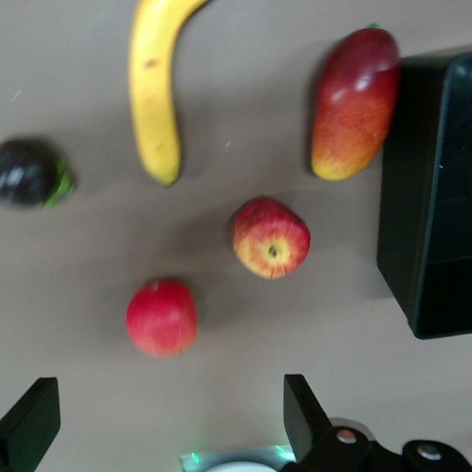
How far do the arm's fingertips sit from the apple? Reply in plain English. The apple sits 0.20 m from the gripper's fingertips.
